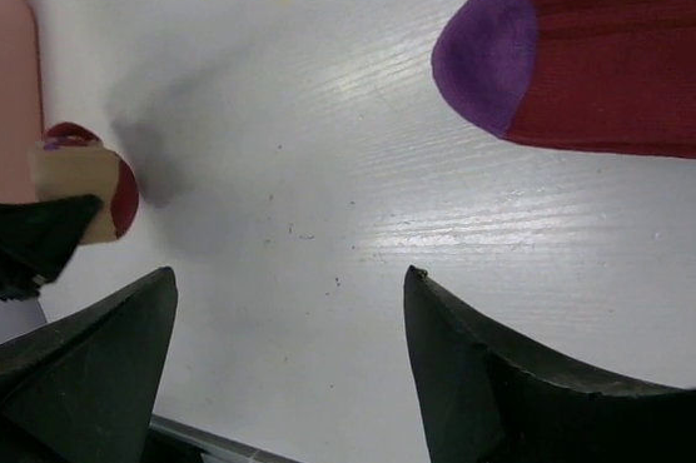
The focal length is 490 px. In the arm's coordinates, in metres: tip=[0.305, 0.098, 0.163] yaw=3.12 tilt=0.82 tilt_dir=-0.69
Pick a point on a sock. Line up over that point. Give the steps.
Sock: pixel (568, 53)
Where the gripper would land: (485, 166)
Offset right in the image ≈ 0.033 m
Offset up in the image ≈ 0.059 m
Image right, in the arm's axes = (cos(yaw), sin(yaw)) = (cos(3.12), sin(3.12)) = (-1.000, 0.022)
Image up, in the arm's axes = (-sin(yaw), cos(yaw)) = (-0.022, -1.000)
Move = offset right × image right + offset up × image up = 0.033 × (-1.000, 0.022) + 0.059 × (-0.022, -1.000) = (-0.034, -0.058) m
Goal = tip + move = (0.305, 0.098) + (-0.034, -0.058) = (0.271, 0.040) m
Distance to move = √((-0.034)² + (-0.058)²) = 0.067 m
Lined up to begin with (within 0.02 m)? 0.067 ≥ 0.02, so no
